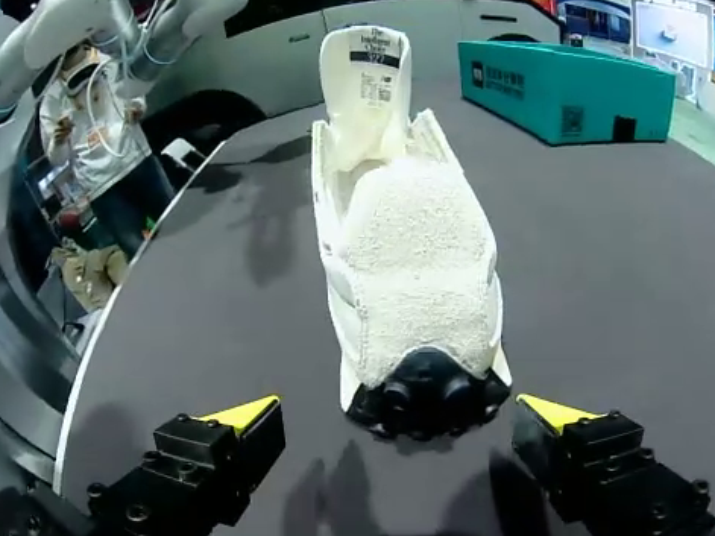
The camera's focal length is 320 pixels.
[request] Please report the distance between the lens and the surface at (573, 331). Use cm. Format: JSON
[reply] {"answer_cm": 16.4}
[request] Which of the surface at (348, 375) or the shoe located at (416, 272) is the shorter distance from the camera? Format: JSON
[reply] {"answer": "shoe located at (416, 272)"}
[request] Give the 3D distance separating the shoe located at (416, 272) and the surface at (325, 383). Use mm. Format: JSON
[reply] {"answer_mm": 113}
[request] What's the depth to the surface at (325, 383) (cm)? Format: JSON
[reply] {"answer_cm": 18.5}
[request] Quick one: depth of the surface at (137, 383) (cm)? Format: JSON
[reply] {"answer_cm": 22.2}
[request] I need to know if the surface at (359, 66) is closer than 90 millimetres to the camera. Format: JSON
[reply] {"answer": false}
